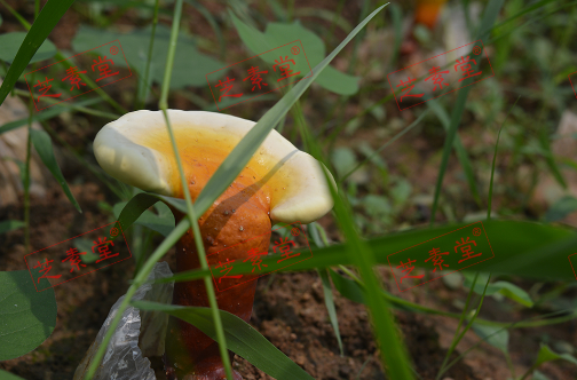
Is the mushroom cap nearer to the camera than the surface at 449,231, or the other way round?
The surface at 449,231

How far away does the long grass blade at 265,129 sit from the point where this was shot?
Approximately 27.0 cm

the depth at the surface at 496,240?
Approximately 22.1 cm

